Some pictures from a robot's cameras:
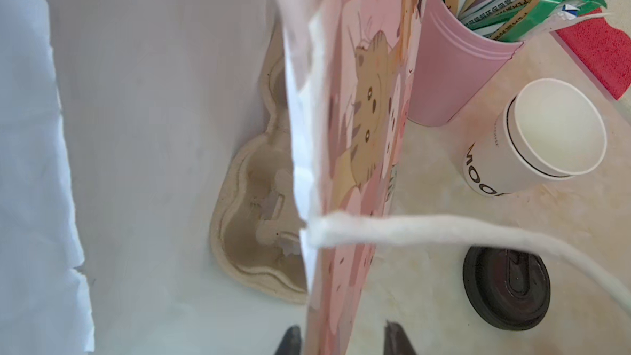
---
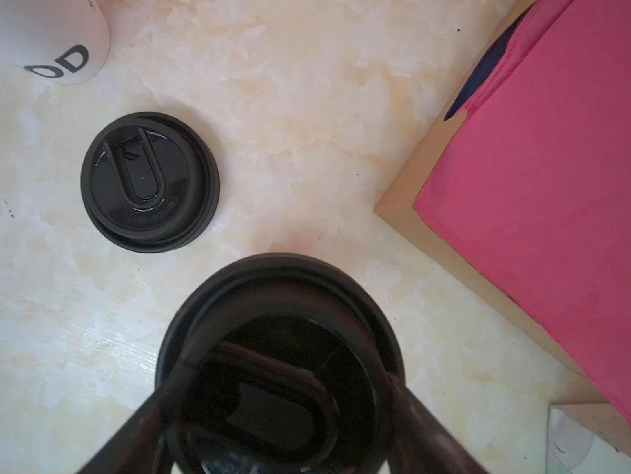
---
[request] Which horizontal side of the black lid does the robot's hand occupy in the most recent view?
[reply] Right
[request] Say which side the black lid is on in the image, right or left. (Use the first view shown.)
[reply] Right
